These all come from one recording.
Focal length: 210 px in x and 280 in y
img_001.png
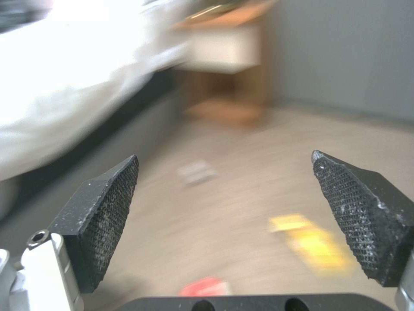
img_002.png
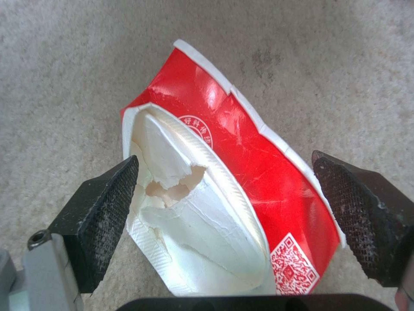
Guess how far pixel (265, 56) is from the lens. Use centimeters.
19.8 cm.

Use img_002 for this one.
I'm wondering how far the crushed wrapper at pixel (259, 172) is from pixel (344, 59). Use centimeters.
12.9 cm.

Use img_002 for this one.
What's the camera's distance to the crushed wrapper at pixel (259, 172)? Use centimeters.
15.6 cm.

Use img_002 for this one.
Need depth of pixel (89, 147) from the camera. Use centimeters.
17.8 cm.

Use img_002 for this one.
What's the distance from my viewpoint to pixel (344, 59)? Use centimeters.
20.0 cm.

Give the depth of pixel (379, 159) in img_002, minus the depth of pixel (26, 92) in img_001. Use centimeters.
-38.4 cm.

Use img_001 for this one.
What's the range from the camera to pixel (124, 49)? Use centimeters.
77.8 cm.

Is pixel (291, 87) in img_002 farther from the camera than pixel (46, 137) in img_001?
Nope.

